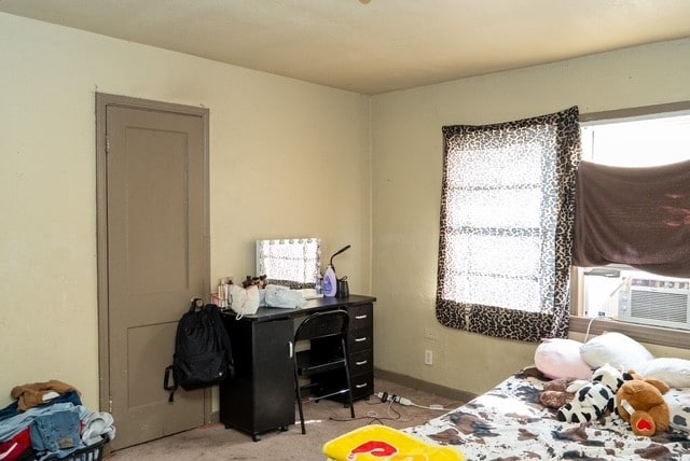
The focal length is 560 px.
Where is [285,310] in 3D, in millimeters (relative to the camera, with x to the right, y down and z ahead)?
(-396, 532, 3674)

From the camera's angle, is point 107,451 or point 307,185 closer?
point 107,451

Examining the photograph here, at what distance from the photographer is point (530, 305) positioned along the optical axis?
3791 mm

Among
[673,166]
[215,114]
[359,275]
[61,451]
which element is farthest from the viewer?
[359,275]

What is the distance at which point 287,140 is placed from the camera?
168 inches

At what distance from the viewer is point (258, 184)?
160 inches

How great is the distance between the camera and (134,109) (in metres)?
3.36

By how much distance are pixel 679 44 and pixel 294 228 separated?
2.79 metres

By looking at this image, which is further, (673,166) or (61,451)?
(673,166)

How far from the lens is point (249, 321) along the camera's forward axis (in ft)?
11.3

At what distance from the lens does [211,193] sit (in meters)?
3.77

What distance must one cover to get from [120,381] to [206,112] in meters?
1.79

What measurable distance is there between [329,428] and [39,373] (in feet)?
5.78

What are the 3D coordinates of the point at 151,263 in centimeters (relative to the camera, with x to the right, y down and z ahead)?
(-121, 21, 346)

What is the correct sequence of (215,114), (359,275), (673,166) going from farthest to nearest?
(359,275)
(215,114)
(673,166)

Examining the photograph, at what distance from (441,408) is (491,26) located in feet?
8.60

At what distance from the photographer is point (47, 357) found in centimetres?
305

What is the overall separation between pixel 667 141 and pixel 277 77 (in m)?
2.65

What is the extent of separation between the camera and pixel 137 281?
11.1 feet

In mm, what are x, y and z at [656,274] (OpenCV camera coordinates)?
(1848, 259, 3297)

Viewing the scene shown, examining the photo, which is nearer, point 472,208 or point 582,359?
point 582,359

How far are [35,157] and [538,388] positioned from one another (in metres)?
3.06

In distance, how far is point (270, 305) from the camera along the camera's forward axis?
378 cm
